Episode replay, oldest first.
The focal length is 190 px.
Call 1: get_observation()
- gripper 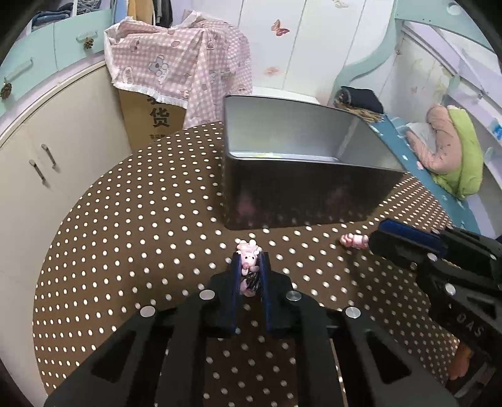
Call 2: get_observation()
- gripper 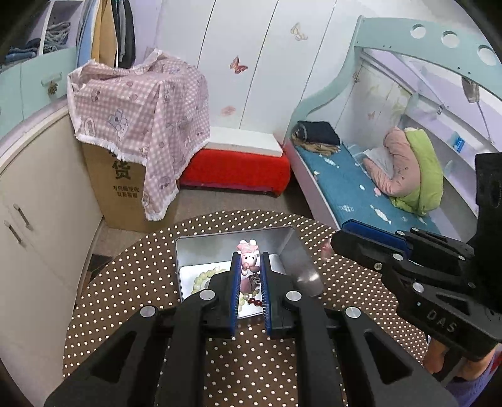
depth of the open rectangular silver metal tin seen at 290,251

243 mm

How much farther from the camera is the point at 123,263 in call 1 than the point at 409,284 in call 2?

48 mm

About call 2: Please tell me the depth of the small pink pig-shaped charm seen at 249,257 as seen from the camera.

126 mm

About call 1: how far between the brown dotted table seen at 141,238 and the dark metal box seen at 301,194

121 mm

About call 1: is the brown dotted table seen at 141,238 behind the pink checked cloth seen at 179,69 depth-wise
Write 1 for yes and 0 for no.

0

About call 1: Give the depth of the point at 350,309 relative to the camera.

66 mm

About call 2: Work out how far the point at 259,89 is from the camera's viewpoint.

1219 mm

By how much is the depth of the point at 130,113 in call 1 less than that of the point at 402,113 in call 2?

646 mm

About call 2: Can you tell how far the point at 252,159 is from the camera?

1241 mm

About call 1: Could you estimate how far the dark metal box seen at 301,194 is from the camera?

120 mm

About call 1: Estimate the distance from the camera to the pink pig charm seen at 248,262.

123 mm

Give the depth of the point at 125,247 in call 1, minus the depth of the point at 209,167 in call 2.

-1108 mm

